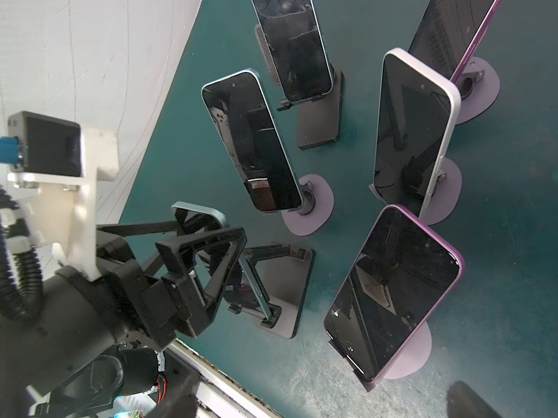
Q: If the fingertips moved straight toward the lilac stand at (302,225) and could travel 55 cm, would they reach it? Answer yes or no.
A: yes
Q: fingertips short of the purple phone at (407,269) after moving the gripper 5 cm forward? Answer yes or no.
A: yes
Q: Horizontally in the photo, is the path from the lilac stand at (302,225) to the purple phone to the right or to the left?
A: right
